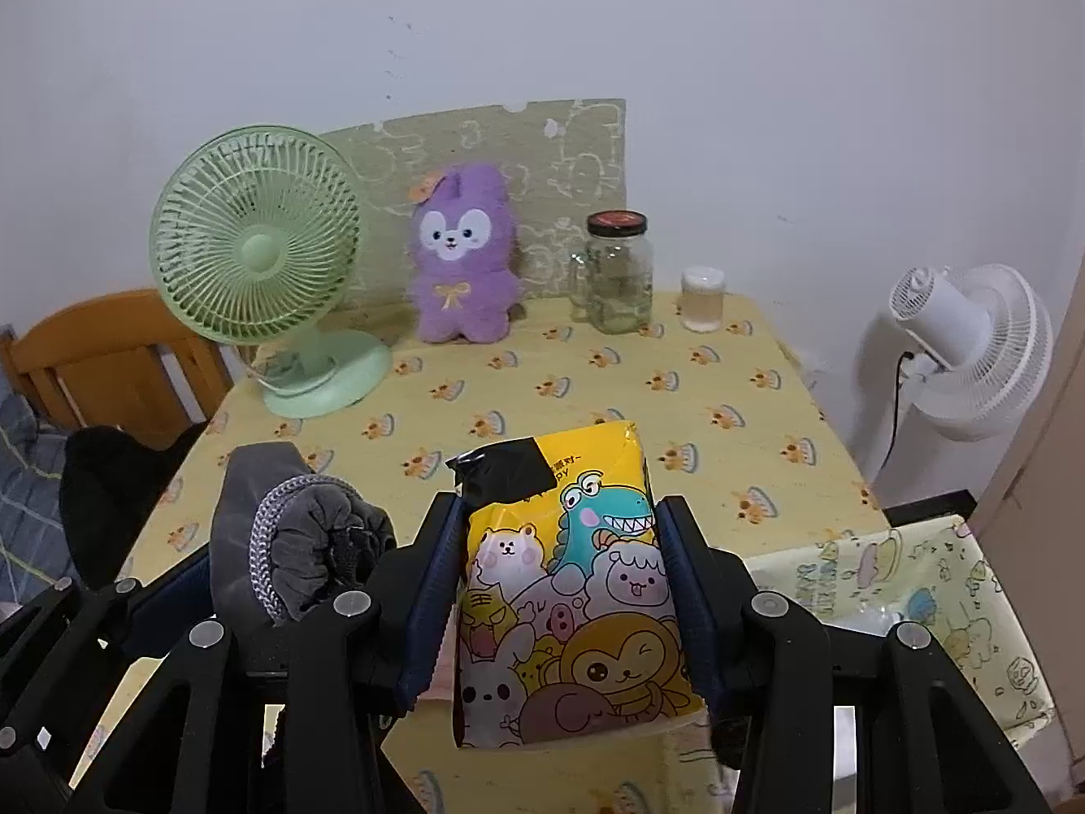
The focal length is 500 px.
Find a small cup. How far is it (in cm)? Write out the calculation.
Pixel: (704, 299)
Edges: (699, 332), (704, 267)
Span in pixels = √((704 − 699)² + (332 − 267)²) = 65 px
Physical span ≈ 8.3 cm
Depth = focal length × physical span ÷ span in pixels = 500 × 8.3 ÷ 65 = 63.8 cm
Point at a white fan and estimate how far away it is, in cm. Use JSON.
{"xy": [968, 346], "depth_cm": 54.5}
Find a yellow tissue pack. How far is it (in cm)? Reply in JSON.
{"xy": [570, 598], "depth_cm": 9.2}
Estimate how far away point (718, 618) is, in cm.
7.4
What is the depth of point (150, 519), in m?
0.389
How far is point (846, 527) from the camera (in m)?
0.350
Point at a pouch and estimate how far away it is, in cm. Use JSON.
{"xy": [292, 550], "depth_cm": 9.8}
